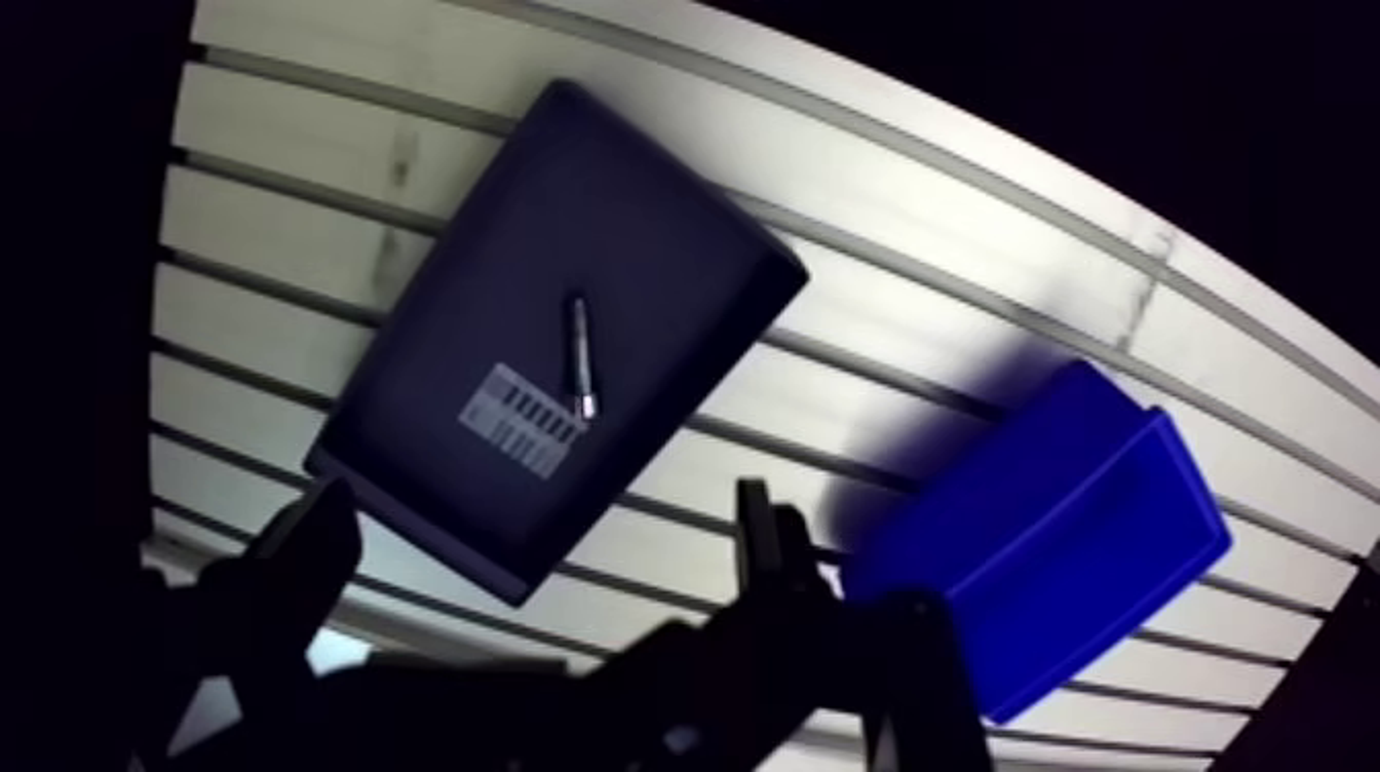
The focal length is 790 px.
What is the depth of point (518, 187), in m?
0.309
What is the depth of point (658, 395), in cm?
34.5
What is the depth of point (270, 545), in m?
0.133
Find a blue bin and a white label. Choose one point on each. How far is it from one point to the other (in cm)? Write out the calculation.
Blue bin: at (1046, 569), depth: about 38.2 cm
White label: at (514, 417), depth: about 35.1 cm
Gap in the image plane: about 28.2 cm
Depth gap = 38.2 - 35.1 = 3.1 cm
Straight-line distance = sqrt(gap in the image plane^2 + depth gap^2) = sqrt(28.2^2 + 3.1^2) = 28.4 cm
